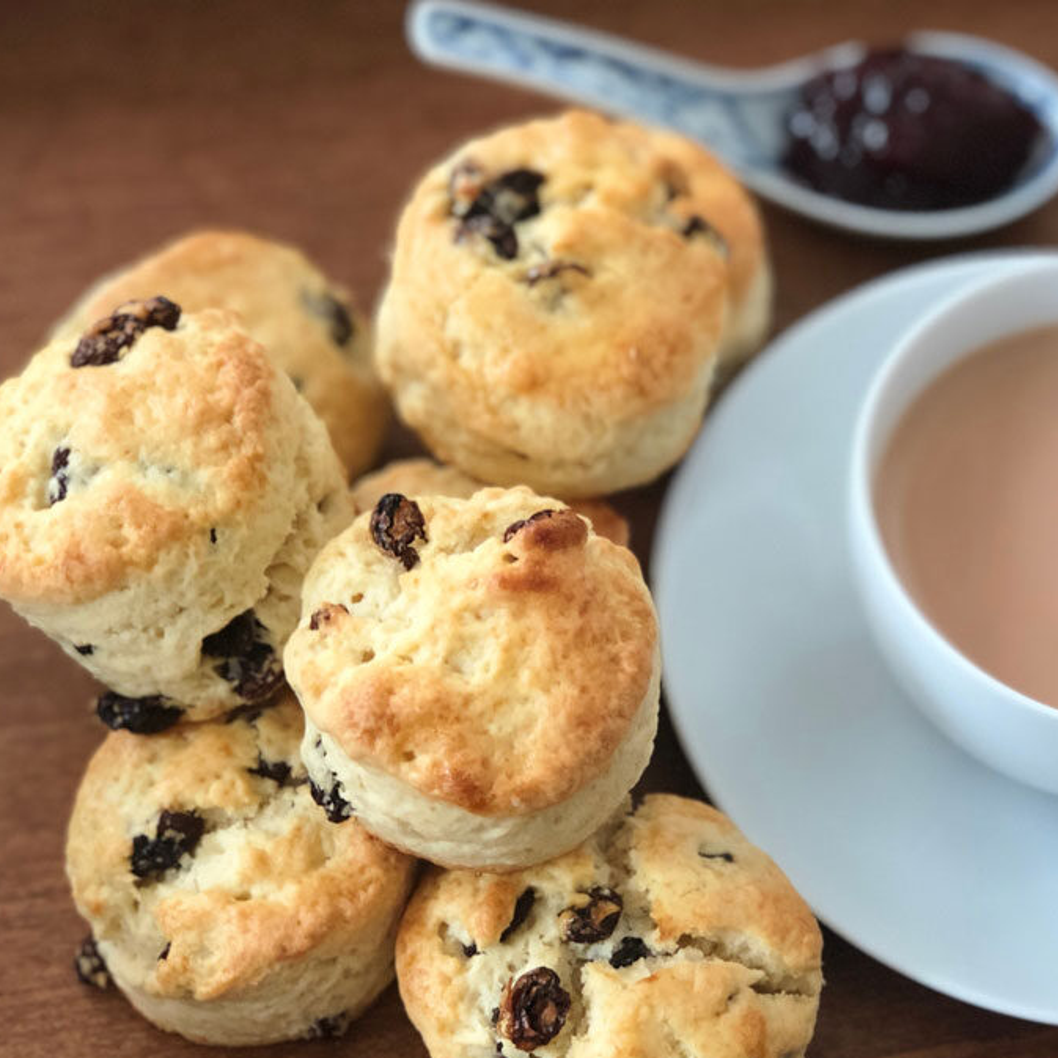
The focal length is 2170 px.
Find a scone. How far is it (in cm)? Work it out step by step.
Pixel: (153, 506)
Edge pixels: (102, 321), (209, 717)
Apparent size = sqrt((209 - 102)^2 + (717 - 321)^2) = 410 px
Real size ≈ 6.2 cm
Distance from the camera = focal length * real size / apparent size = 2170 * 6.2 / 410 = 32.8 cm
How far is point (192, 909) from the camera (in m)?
0.33
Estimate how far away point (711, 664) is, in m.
0.38
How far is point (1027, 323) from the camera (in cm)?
39.4
